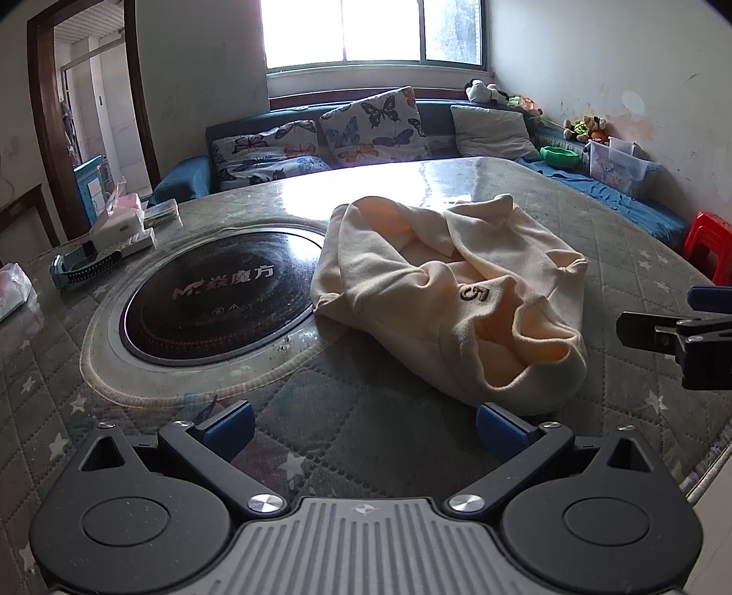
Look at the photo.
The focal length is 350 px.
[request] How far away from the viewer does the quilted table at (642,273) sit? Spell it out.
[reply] Thirty-two centimetres
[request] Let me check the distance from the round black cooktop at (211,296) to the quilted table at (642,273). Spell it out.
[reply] Forty-nine centimetres
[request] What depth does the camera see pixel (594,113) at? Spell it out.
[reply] One hundred seventy-six centimetres
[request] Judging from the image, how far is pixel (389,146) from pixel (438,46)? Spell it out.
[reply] One hundred sixty-two centimetres
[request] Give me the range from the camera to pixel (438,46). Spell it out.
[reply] Two hundred fifty centimetres
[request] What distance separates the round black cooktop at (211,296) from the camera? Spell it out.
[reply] Thirty-two centimetres
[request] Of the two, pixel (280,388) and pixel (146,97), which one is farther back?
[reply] Pixel (146,97)
